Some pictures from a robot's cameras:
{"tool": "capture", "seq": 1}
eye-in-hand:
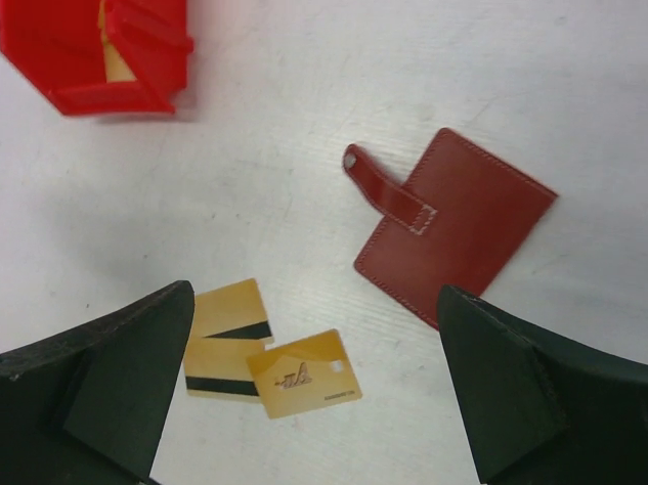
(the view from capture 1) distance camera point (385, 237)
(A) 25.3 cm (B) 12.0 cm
(A) 25.3 cm
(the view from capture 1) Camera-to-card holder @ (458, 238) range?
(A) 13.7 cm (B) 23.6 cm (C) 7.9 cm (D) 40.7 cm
(B) 23.6 cm
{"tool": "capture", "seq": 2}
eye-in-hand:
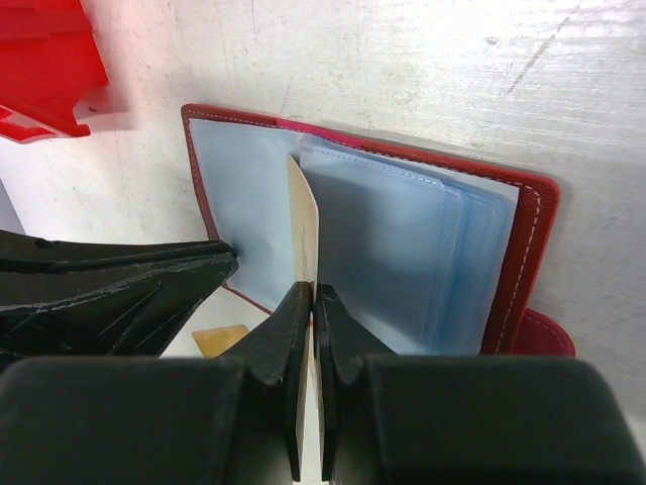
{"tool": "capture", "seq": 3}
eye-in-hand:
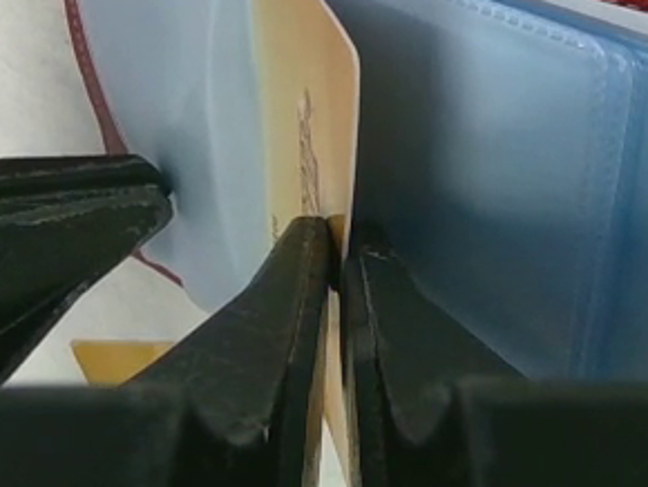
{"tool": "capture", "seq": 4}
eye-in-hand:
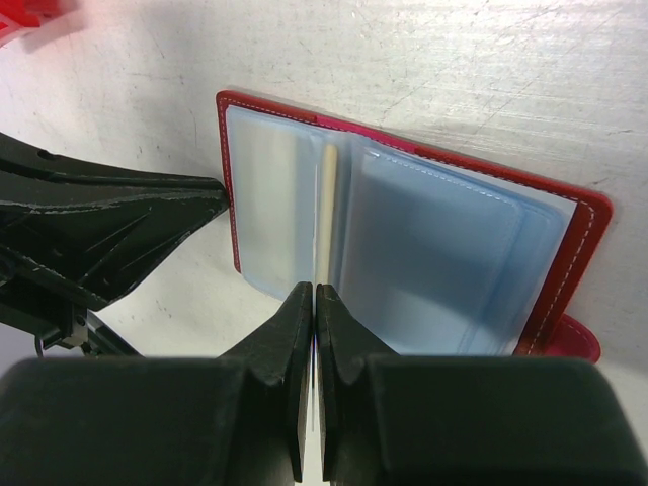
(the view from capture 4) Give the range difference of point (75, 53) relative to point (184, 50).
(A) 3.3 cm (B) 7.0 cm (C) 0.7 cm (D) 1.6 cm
(B) 7.0 cm
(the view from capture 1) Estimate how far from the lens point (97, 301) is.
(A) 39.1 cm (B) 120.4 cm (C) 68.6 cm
(A) 39.1 cm
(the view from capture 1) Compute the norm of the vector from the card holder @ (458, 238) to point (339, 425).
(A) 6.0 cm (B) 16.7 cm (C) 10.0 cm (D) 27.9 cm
(B) 16.7 cm
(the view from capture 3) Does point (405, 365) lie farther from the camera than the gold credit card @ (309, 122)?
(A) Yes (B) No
(B) No
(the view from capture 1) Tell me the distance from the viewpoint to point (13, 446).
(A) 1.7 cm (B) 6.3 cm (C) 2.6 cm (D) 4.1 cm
(B) 6.3 cm
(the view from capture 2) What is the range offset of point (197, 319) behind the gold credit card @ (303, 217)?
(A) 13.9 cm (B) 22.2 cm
(A) 13.9 cm
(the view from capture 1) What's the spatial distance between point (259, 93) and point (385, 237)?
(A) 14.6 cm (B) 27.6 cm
(A) 14.6 cm
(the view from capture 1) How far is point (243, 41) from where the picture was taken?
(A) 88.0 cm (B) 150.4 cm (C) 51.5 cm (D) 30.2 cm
(D) 30.2 cm
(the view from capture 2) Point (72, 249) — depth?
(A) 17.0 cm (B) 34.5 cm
(A) 17.0 cm
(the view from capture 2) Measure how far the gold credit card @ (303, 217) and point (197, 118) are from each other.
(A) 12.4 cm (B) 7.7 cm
(B) 7.7 cm
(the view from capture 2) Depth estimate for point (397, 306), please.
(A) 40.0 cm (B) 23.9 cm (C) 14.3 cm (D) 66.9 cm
(C) 14.3 cm
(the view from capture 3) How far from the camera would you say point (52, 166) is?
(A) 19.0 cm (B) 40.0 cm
(A) 19.0 cm
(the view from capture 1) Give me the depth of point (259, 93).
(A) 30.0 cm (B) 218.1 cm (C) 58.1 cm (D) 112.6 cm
(A) 30.0 cm
